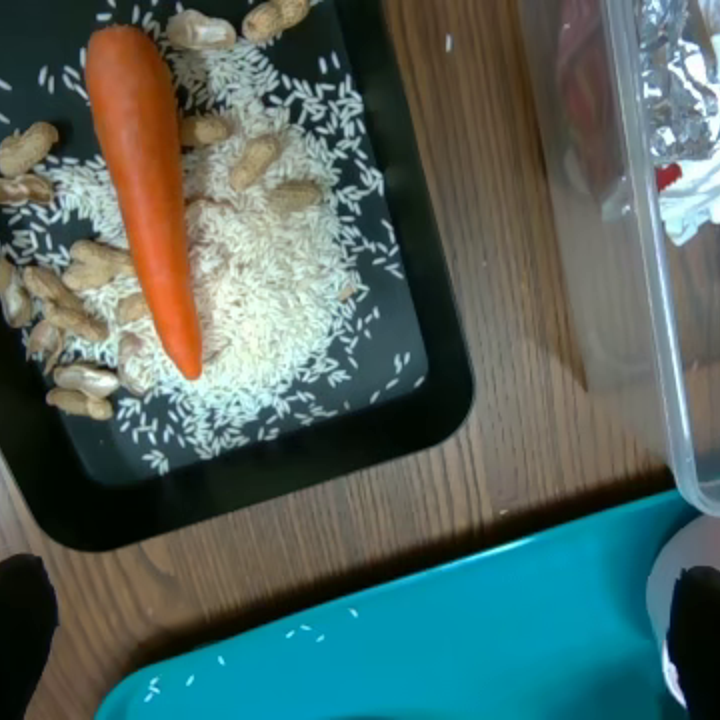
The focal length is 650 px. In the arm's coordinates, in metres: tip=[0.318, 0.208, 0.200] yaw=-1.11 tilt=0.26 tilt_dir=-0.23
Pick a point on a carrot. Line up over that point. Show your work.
Carrot: pixel (129, 77)
Where the gripper would land: (287, 324)
Error right in the image ≈ -0.055 m
Error up in the image ≈ 0.096 m
Image right, in the arm's axes = (cos(yaw), sin(yaw)) = (cos(-1.11), sin(-1.11)) = (0.445, -0.896)
Image up, in the arm's axes = (-sin(yaw), cos(yaw)) = (0.896, 0.445)
Move = error right × image right + error up × image up = -0.055 × (0.445, -0.896) + 0.096 × (0.896, 0.445) = (0.062, 0.092) m
Target = tip + move = (0.318, 0.208) + (0.062, 0.092) = (0.380, 0.300) m
Distance to move = √(0.062² + 0.092²) = 0.111 m
Lined up before the move (within 0.02 m)? 0.111 ≥ 0.02, so no
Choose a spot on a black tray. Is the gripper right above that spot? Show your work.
Black tray: pixel (103, 507)
Where the gripper would land: (287, 324)
Error right in the image ≈ -0.085 m
Error up in the image ≈ -0.081 m
Image right, in the arm's axes = (cos(yaw), sin(yaw)) = (cos(-1.11), sin(-1.11)) = (0.445, -0.896)
Image up, in the arm's axes = (-sin(yaw), cos(yaw)) = (0.896, 0.445)
Move = error right × image right + error up × image up = -0.085 × (0.445, -0.896) + (-0.081) × (0.896, 0.445) = (-0.110, 0.040) m
Target = tip + move = (0.318, 0.208) + (-0.110, 0.040) = (0.208, 0.248) m
Distance to move = √((-0.110)² + 0.040²) = 0.117 m
Lined up (within 0.02 m)? 0.117 ≥ 0.02, so no
